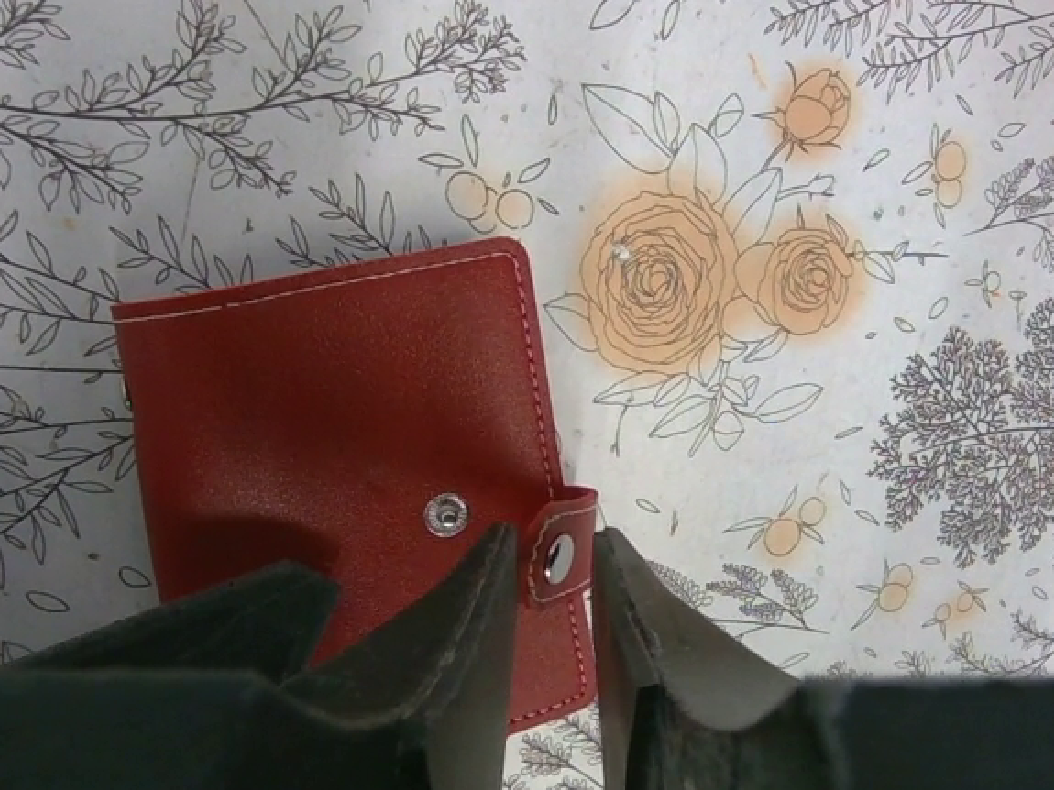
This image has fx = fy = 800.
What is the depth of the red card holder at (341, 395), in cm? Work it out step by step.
Actual size ≈ 7.9 cm
Opposite edges: (151, 546), (561, 474)
Apparent size = √((561 - 151)² + (546 - 474)²) = 416 px
Depth = focal length × actual size / apparent size = 800 × 7.9 / 416 = 15.2 cm
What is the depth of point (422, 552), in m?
0.159
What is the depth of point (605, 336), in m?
0.180
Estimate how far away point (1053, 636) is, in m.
0.264
